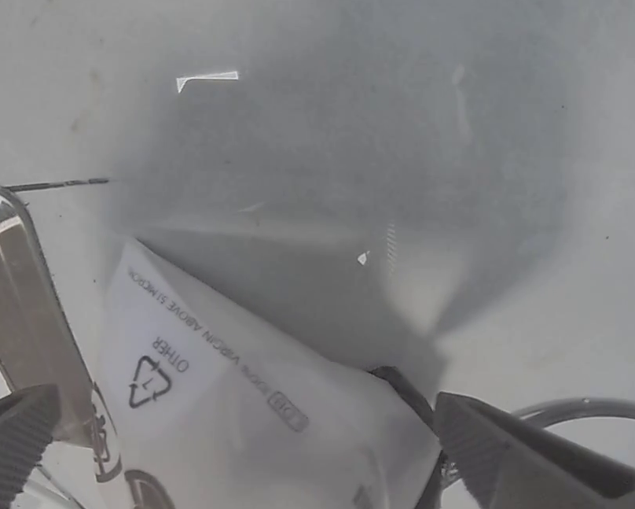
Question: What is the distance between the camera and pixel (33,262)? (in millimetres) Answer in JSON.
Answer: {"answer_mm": 110}

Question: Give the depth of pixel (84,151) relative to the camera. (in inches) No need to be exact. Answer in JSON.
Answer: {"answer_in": 4}

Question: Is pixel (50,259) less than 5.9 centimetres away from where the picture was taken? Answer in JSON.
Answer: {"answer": false}

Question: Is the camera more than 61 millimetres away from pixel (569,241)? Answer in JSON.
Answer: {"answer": true}

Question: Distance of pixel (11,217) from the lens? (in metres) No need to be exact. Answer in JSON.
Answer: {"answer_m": 0.10}

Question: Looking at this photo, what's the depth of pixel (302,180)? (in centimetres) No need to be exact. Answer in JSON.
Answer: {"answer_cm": 10}

